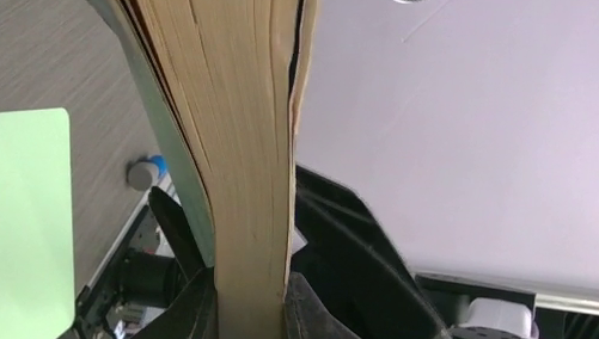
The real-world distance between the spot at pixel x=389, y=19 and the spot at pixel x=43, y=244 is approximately 484 mm.
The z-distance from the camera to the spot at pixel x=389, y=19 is 674 mm.
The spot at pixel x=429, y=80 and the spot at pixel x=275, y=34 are 643 mm apart.
